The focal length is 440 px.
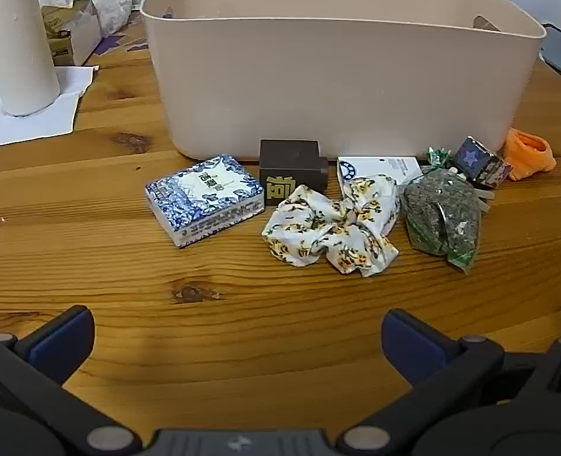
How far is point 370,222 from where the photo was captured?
0.25 meters

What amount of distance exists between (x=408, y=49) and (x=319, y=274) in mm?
150

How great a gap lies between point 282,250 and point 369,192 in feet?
0.21

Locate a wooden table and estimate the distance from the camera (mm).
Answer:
[4, 235], 273 mm

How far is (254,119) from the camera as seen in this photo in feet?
0.97

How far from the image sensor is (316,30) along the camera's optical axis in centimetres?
24.3

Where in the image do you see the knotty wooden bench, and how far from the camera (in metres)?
[51,246], 0.268 metres

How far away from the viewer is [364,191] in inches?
10.77

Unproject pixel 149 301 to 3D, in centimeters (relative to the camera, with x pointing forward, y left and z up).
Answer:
(24.3, 7.4, -4.3)

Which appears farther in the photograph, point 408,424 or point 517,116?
point 517,116

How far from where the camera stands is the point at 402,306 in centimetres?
24.7

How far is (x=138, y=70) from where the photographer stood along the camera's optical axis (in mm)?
446

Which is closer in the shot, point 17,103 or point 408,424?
point 408,424

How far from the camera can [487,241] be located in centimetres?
28.3

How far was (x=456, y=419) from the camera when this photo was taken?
65 mm

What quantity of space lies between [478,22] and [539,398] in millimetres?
407

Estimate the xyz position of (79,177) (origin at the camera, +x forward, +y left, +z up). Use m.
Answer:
(0.317, 0.156, 0.039)

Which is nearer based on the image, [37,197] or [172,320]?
[172,320]

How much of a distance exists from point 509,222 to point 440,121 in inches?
3.54
